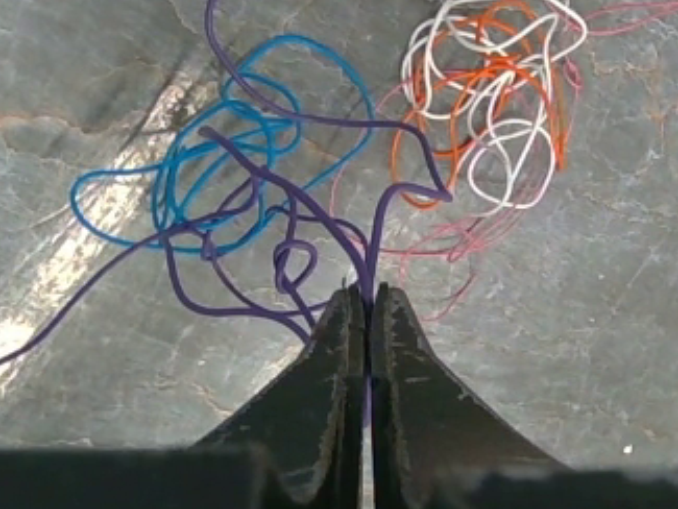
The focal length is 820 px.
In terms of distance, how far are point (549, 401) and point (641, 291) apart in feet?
0.260

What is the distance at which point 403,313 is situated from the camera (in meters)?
0.134

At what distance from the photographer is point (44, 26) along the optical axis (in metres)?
0.271

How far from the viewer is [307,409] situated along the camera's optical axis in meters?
0.093

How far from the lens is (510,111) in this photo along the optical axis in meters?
0.358

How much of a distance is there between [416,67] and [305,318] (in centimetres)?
11.7

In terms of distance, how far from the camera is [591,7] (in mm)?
352

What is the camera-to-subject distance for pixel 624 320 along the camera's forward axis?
0.448 metres

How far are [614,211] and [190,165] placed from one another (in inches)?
8.69

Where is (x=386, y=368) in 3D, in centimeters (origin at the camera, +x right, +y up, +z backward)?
(0.6, -1.5, -10.7)

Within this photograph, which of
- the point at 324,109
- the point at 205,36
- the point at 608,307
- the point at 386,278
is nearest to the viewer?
the point at 205,36

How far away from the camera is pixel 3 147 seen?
28.2 centimetres

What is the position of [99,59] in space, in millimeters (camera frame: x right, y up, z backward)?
(-82, 67, -282)

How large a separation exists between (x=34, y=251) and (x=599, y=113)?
0.255 meters

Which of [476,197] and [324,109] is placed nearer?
[324,109]

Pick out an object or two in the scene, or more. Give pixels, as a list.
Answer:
- purple cable [380, 203]

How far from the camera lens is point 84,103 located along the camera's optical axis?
0.286 metres

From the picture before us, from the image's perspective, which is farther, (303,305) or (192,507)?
(303,305)
